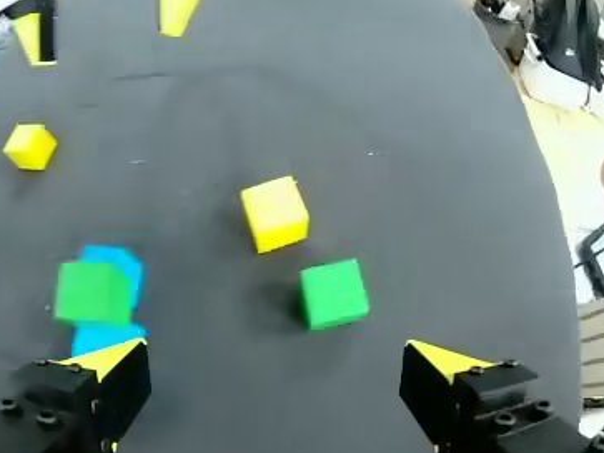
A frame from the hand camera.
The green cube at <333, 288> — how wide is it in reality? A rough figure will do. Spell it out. three centimetres
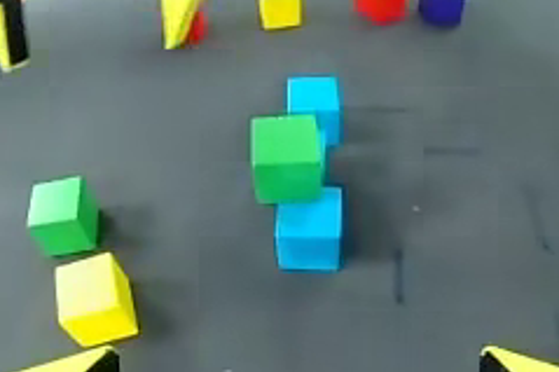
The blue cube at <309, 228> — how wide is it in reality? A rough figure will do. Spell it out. three centimetres
